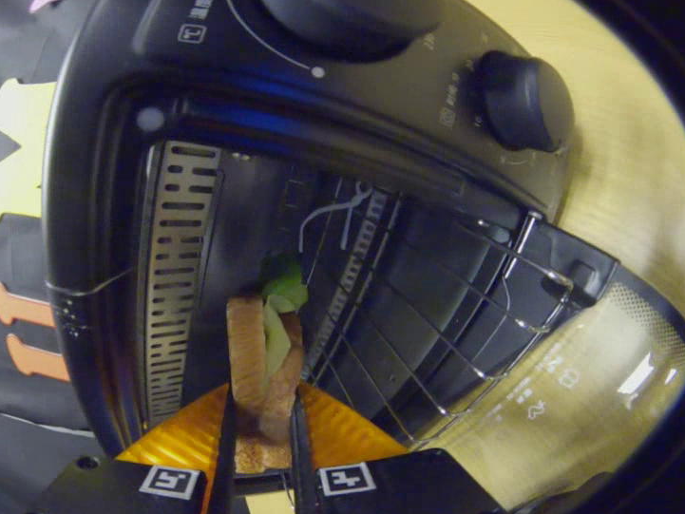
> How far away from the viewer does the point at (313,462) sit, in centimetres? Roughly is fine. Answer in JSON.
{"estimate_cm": 7}
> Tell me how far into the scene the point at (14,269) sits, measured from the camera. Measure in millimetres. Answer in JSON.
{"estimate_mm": 335}
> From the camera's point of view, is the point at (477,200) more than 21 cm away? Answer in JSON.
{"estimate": false}
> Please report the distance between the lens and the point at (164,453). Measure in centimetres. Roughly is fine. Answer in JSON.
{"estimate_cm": 6}
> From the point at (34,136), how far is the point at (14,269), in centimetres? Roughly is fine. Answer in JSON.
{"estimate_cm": 32}
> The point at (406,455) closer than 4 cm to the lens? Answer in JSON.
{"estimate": false}
